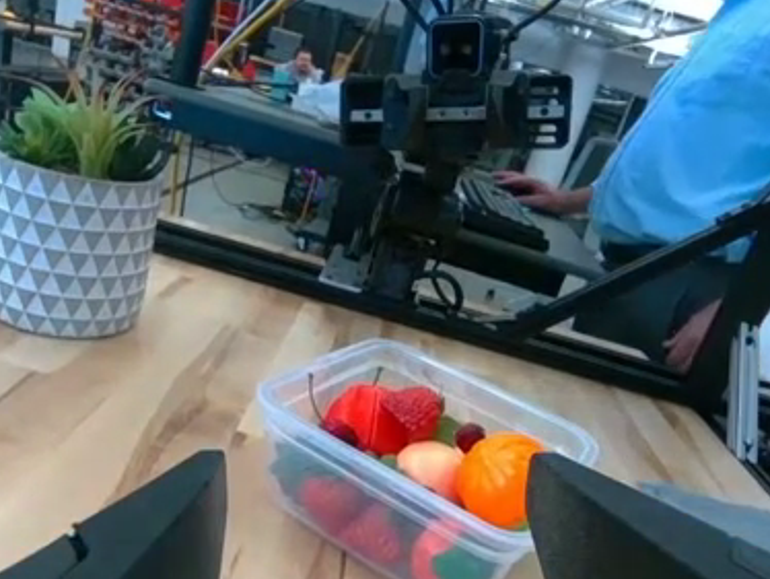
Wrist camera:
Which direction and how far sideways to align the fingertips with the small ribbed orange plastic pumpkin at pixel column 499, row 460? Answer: 83 millimeters to the right
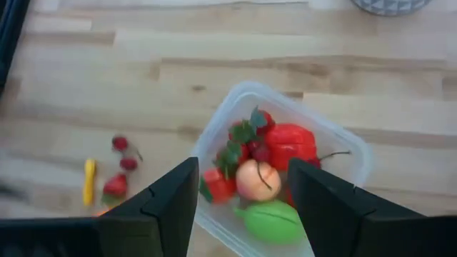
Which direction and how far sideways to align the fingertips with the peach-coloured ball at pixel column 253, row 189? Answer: 19 millimeters to the right
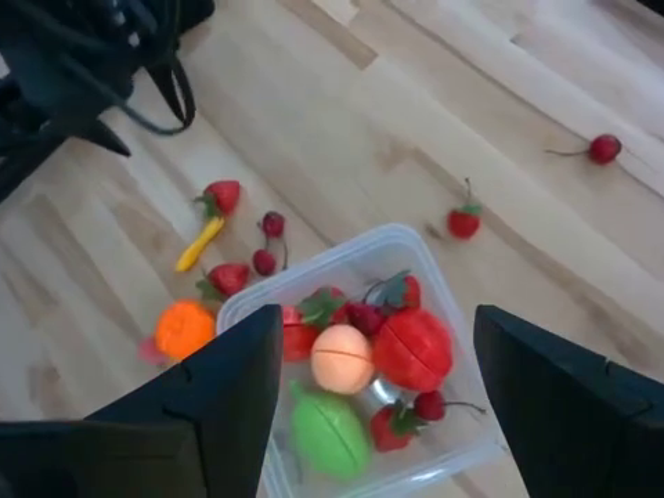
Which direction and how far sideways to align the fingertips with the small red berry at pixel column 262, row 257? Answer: 88 millimeters to the left
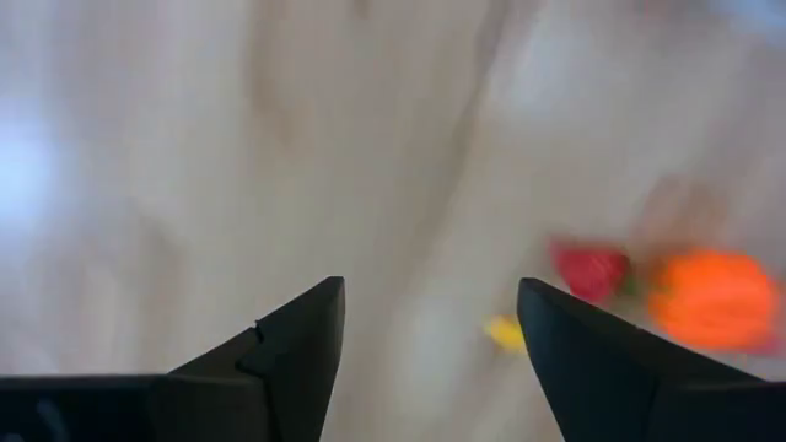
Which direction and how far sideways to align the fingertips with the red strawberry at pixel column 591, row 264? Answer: 91 millimeters to the right
